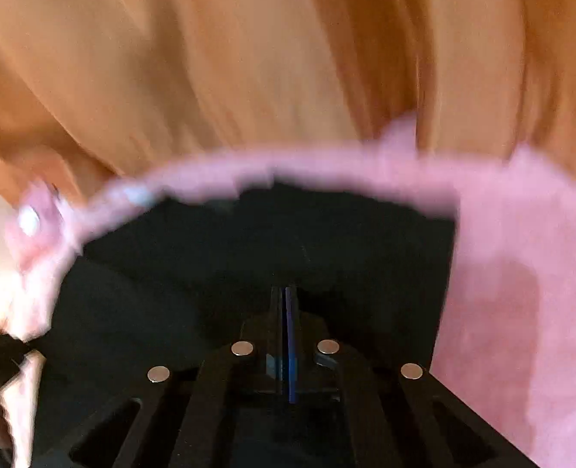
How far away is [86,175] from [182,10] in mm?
288

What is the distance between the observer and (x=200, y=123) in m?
0.235

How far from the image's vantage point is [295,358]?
0.253 ft

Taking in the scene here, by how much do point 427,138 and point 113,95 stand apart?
28.3 cm

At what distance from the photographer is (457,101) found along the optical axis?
0.470ft

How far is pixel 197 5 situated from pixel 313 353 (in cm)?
22.1

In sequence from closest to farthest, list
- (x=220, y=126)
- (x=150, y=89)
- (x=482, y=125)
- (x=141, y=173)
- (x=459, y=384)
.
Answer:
(x=459, y=384) → (x=482, y=125) → (x=150, y=89) → (x=220, y=126) → (x=141, y=173)

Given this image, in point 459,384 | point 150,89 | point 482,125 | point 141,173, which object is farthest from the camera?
point 141,173

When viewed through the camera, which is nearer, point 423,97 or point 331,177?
point 423,97

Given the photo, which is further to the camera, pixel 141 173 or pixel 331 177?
pixel 141 173

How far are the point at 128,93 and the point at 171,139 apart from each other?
0.229 feet

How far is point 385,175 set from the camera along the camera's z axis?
0.666 feet

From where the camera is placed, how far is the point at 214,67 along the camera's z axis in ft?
0.593

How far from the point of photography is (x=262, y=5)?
5.07 inches

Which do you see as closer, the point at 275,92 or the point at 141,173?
the point at 275,92

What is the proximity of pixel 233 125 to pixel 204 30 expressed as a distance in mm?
97

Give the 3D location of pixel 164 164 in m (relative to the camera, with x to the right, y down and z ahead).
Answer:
(-0.142, -0.080, 0.279)

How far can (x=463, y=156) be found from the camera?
0.181 metres

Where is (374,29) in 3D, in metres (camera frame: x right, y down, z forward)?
(0.066, -0.149, 0.146)

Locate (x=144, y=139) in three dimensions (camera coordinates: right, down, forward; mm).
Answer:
(-153, -100, 244)

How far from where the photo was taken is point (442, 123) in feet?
0.540

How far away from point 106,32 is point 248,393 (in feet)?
0.863

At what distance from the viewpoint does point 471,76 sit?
12.3 cm
